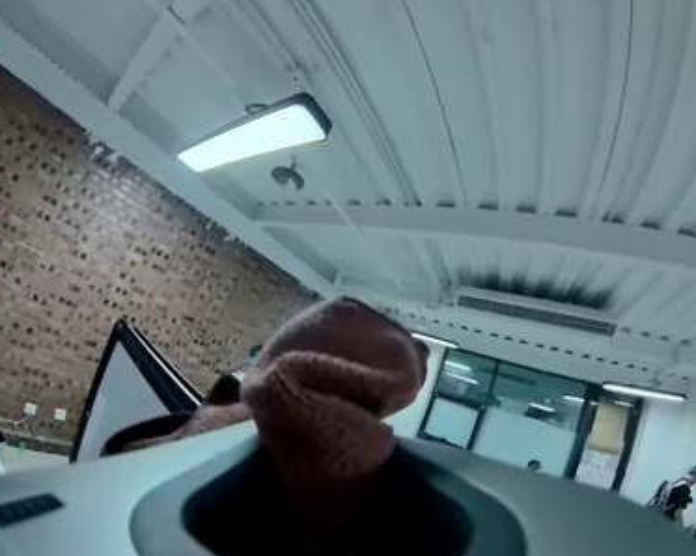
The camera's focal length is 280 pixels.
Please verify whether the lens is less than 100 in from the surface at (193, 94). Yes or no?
Yes
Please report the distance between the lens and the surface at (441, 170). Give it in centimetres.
Around 146.7 cm.
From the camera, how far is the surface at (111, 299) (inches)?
Depth: 67.0 in.
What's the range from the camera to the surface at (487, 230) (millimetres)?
About 1544 mm from the camera.
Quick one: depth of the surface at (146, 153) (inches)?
Close to 68.8 in.
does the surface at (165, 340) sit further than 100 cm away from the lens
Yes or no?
Yes
